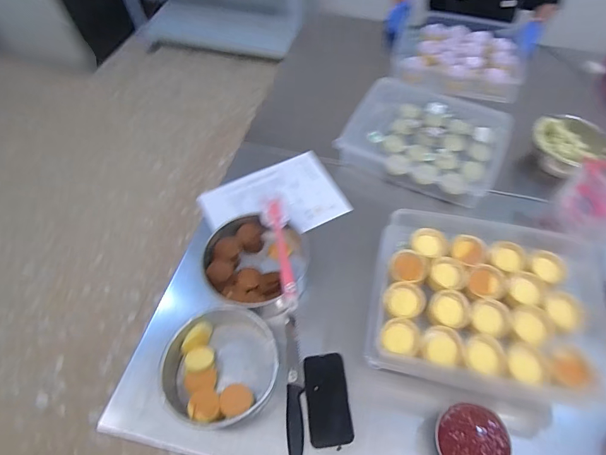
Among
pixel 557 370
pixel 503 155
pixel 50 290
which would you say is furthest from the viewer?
pixel 50 290

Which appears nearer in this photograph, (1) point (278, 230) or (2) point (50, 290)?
(1) point (278, 230)

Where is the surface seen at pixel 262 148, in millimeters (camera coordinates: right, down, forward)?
(-101, -204, 986)

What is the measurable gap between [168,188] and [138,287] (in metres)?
0.504

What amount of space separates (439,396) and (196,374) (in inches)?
16.29

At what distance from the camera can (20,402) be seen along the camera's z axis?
54.47 inches

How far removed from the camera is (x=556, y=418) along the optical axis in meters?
0.577

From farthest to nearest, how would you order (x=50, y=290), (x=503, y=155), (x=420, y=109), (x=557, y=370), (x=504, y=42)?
(x=50, y=290) > (x=504, y=42) > (x=420, y=109) > (x=503, y=155) > (x=557, y=370)

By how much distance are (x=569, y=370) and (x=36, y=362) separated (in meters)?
1.695

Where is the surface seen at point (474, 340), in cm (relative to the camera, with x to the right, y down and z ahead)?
(27.9, 18.3, 57.5)

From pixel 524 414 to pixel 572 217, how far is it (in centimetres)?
38.1

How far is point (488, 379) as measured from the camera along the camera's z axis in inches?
21.82

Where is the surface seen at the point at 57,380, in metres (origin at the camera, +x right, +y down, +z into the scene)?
(-0.878, 0.553, 1.411)

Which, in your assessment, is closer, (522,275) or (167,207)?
(522,275)

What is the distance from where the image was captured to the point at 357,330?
675mm

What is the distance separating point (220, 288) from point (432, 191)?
52.5 cm

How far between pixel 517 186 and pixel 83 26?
7.397ft

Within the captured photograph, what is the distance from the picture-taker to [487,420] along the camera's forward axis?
0.562m

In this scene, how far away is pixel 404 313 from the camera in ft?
2.018

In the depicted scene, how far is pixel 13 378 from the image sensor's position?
1.451 m

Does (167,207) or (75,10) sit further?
(75,10)

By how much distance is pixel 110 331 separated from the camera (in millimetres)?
1510

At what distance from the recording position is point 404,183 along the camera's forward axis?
88.5 cm
